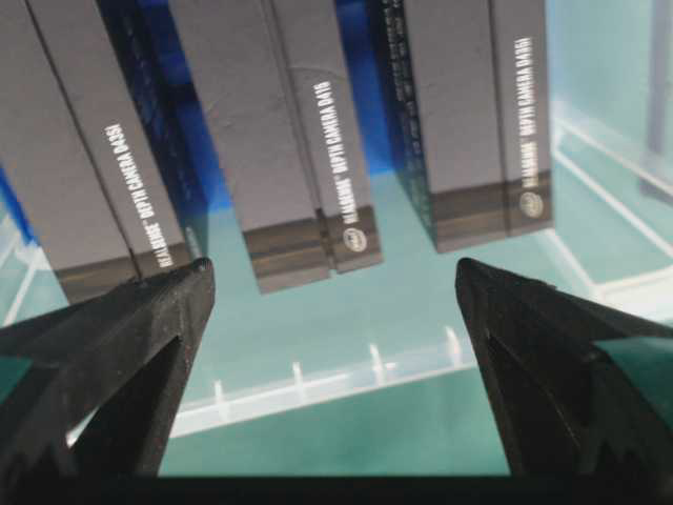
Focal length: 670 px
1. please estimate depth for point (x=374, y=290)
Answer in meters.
0.313 m
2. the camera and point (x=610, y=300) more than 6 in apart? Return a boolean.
True
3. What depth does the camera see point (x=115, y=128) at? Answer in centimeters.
24.2 cm
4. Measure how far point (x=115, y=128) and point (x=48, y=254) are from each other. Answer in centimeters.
5.9 cm
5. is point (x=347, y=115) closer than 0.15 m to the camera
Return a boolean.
False
